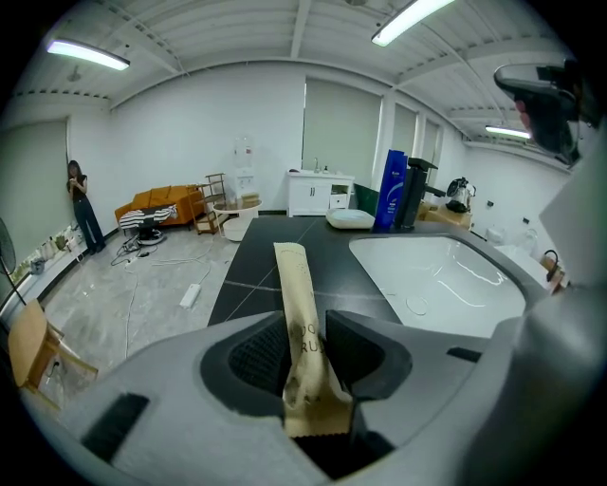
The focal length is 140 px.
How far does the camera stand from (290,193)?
83.94 inches

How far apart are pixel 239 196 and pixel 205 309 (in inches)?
67.37

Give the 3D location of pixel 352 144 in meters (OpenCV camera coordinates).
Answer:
(0.937, -1.914, 2.419)

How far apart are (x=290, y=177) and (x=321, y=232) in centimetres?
196.7

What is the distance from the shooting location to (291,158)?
2.34m

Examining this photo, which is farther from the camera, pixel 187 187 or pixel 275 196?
pixel 275 196

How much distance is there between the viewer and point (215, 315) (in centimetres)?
12.9

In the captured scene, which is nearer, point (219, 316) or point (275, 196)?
point (219, 316)

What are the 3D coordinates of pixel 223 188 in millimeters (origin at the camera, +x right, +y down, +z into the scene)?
(-1472, -973, 2301)

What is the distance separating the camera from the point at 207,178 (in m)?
2.21

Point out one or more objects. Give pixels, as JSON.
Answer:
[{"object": "packet", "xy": [299, 285]}]

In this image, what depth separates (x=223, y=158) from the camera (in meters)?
2.12

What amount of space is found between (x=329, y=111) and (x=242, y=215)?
241.6cm

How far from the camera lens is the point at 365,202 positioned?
2423 mm

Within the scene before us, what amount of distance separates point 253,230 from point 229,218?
2418 millimetres

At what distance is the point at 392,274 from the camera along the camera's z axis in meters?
0.20

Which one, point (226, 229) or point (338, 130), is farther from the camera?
point (338, 130)

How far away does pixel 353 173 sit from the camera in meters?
2.71
